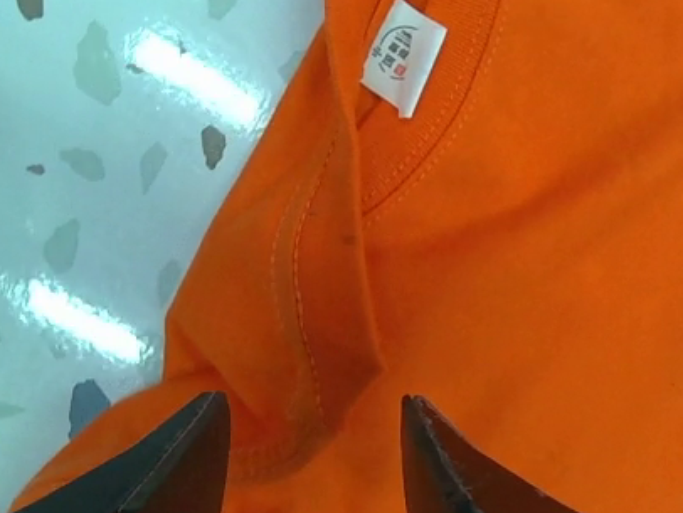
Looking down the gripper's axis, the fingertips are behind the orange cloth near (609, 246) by 2.7 in.
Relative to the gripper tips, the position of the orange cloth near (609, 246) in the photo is higher.
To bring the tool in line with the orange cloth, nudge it right.
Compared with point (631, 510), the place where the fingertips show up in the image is higher.
